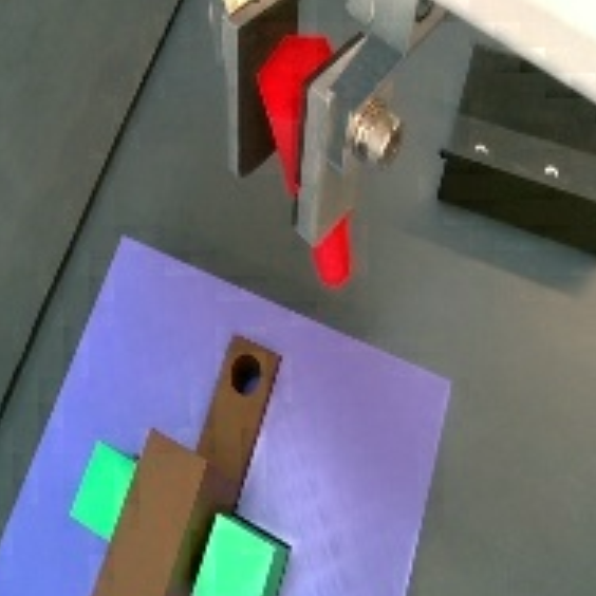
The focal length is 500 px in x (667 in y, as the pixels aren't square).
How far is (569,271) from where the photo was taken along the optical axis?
36.5cm

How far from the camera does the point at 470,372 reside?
352mm

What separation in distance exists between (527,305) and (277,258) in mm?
181

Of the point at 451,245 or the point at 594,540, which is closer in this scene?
the point at 594,540

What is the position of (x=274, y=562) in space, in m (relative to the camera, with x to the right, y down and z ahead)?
(-0.011, 0.093, 0.234)

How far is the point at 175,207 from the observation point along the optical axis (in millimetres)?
409

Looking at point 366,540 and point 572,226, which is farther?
point 572,226

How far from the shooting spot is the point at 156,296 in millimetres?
328

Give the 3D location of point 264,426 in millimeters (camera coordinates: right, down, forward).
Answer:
(-20, 58, 299)

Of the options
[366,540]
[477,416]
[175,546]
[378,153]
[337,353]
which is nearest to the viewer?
[378,153]

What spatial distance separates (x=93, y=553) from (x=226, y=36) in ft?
0.82

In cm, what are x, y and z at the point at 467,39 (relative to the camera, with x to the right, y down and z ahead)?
(14.3, -16.5, 42.8)

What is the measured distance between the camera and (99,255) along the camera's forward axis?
403 millimetres

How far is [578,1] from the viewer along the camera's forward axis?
63 millimetres

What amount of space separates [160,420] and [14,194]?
0.632ft

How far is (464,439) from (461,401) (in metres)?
0.02

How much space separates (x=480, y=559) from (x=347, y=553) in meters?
0.10

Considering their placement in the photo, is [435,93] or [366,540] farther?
[435,93]

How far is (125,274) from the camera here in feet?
1.10

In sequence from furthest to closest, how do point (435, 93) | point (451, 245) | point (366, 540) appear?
point (435, 93), point (451, 245), point (366, 540)

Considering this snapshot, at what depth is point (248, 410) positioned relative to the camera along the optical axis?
0.29 meters

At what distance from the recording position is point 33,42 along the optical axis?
1.241 feet

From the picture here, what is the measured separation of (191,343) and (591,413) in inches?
10.28
